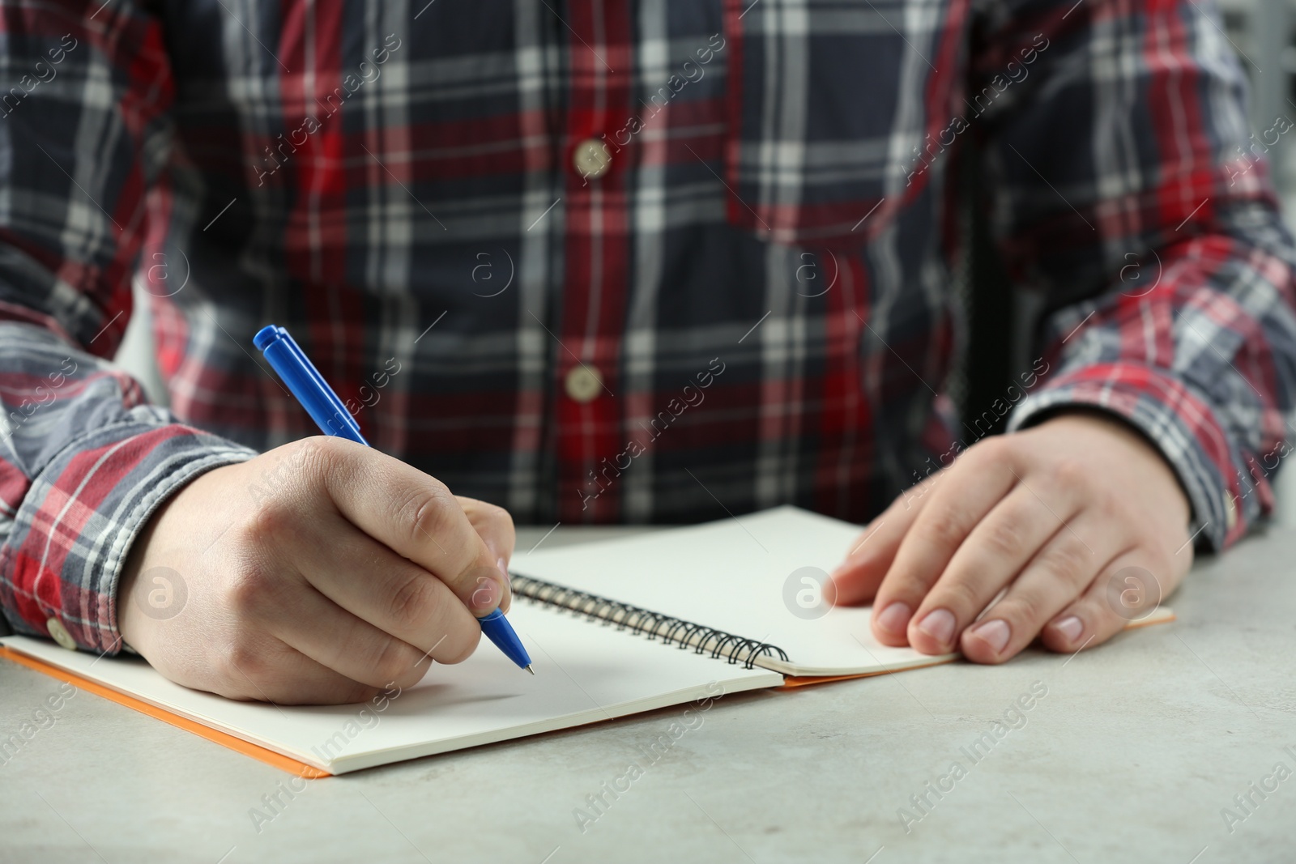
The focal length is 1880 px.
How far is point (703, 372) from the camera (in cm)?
83.8
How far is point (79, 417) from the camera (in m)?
0.61
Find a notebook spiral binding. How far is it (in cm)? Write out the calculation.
Position in the image: (648, 621)
Edge pixels: (513, 582), (786, 660)
Apparent size = sqrt((786 - 513)^2 + (660 - 582)^2) = 284 px
Actual size ≈ 8.6 cm
Distance from the camera = focal length * actual size / apparent size = 1880 * 8.6 / 284 = 56.9 cm
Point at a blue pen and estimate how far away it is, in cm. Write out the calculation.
Position in the image: (349, 430)
Edge pixels: (263, 326), (533, 674)
Apparent size = sqrt((533 - 263)^2 + (674 - 326)^2) = 440 px
Actual size ≈ 12.3 cm
Distance from the camera = focal length * actual size / apparent size = 1880 * 12.3 / 440 = 52.6 cm
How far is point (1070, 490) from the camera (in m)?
0.64
